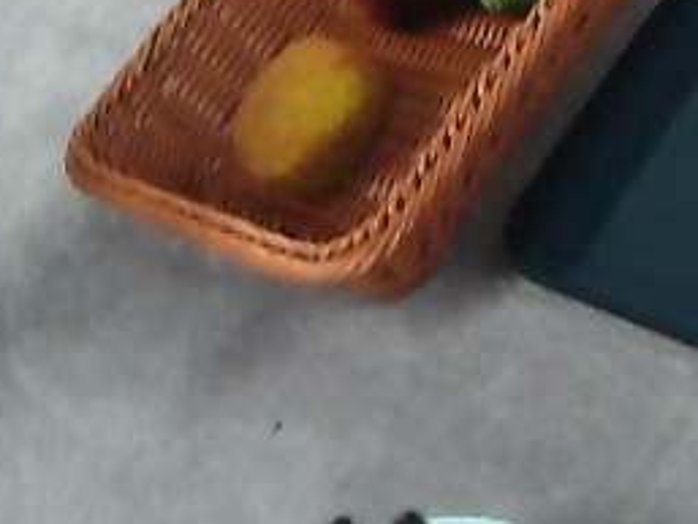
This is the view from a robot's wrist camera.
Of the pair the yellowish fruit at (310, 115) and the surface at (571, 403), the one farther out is the yellowish fruit at (310, 115).
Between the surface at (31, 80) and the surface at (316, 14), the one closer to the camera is the surface at (316, 14).
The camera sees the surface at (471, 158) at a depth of 47 centimeters.
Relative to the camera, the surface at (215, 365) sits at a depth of 51 centimeters.
